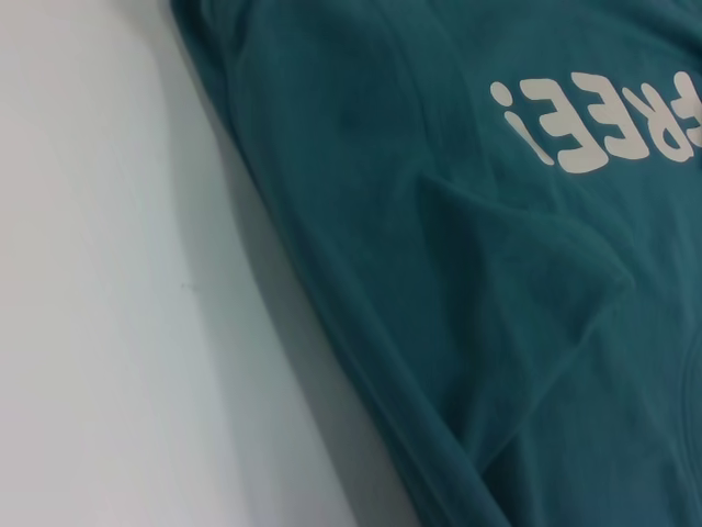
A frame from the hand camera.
the surface at [26, 509] vs the surface at [24, 214] farther - the surface at [24, 214]
range to the surface at [363, 52] - 0.249 meters
sensor-to-surface at [600, 371] distance - 0.253 meters
the surface at [514, 388] distance from viewpoint - 0.219 meters
direct distance the surface at [26, 509]–the surface at [51, 472] - 0.010 meters
more remote of the surface at [679, 468] and the surface at [51, 472] - the surface at [679, 468]
est. distance the surface at [363, 52] to the surface at [600, 371] - 0.149 meters
